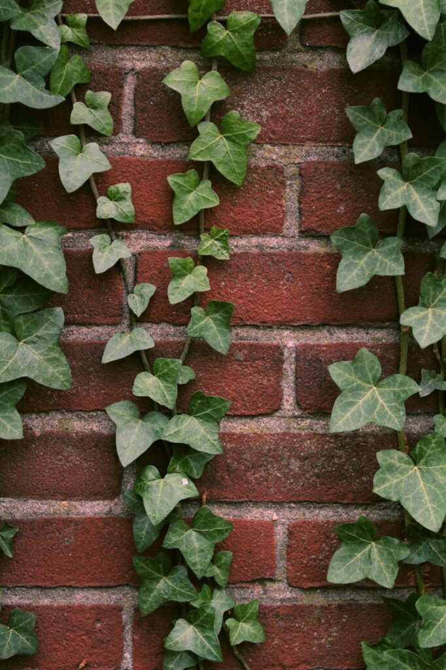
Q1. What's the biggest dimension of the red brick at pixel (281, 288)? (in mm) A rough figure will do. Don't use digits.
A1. Two hundred ten millimetres.

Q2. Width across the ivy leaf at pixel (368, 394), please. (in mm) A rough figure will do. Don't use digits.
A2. Fifty-five millimetres.

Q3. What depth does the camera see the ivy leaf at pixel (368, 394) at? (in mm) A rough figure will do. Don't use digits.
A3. Seven hundred thirty-seven millimetres.

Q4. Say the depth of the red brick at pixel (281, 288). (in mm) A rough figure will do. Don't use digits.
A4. Seven hundred sixty-three millimetres.

